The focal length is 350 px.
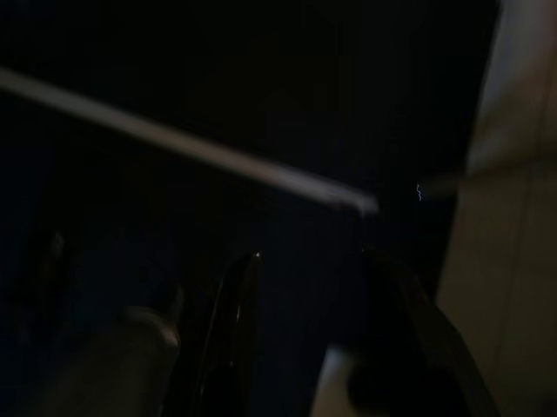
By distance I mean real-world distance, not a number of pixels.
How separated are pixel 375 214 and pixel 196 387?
671 mm

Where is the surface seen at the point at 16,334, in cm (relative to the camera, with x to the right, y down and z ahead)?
(-44.6, 22.2, 60.2)

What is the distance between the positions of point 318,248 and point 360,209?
0.373ft

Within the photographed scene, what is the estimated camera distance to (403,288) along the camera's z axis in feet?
0.273

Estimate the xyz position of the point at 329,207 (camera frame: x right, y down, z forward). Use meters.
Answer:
(0.098, 0.006, 0.687)

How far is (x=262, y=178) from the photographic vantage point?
0.670 metres

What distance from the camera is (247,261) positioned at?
98mm

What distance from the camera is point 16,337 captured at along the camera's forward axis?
60.1cm

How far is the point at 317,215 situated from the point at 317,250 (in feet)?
0.224

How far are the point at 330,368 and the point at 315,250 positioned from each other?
9.02 inches

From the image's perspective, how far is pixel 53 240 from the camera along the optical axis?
63.2 centimetres

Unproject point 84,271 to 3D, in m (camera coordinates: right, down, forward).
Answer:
(-0.348, 0.121, 0.633)

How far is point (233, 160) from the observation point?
66.7 centimetres

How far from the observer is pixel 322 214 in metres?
0.683

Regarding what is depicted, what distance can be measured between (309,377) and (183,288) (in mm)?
295

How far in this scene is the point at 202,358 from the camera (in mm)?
70

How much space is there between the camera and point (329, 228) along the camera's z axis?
2.241ft

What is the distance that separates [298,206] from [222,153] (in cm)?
17.6
